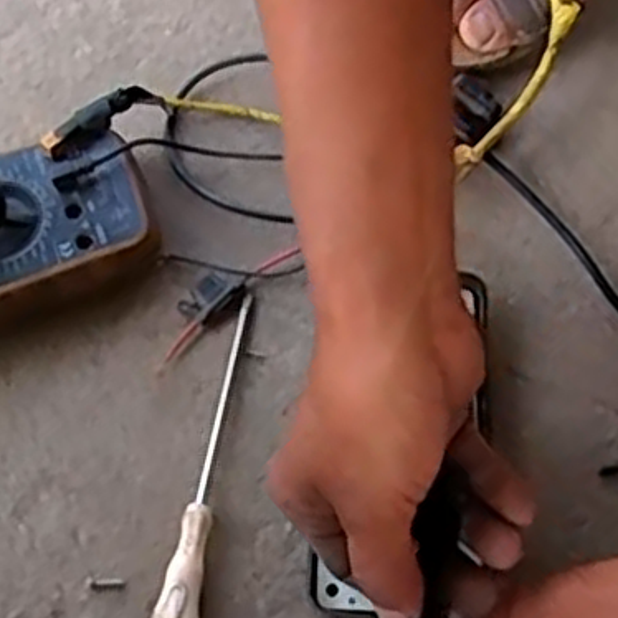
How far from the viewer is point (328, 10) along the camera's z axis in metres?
0.361

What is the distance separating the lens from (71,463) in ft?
1.777

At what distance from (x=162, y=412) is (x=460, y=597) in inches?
7.82

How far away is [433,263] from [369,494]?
88mm

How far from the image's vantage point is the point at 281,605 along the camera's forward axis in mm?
511

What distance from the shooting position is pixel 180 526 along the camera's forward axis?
20.49 inches

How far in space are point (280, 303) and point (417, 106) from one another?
0.207 metres

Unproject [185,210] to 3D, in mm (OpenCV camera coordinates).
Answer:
(-72, -58, 594)

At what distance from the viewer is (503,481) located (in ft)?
1.361

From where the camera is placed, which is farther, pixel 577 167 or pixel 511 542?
pixel 577 167

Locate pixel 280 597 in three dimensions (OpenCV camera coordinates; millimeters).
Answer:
(-14, 141, 512)

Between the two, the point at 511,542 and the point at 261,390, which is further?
the point at 261,390

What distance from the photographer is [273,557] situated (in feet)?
1.702

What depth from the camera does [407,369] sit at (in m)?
0.371

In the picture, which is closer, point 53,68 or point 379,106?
point 379,106

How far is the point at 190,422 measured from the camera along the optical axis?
54.7cm

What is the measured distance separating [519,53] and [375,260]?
0.267m

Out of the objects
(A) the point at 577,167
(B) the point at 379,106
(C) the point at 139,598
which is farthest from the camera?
(A) the point at 577,167

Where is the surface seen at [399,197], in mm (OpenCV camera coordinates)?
(33, -41, 373)

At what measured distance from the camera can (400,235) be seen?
373 mm

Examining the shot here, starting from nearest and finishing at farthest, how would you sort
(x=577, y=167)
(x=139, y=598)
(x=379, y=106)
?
(x=379, y=106)
(x=139, y=598)
(x=577, y=167)

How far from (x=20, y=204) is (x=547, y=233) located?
0.949ft

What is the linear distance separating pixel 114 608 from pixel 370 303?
0.784ft
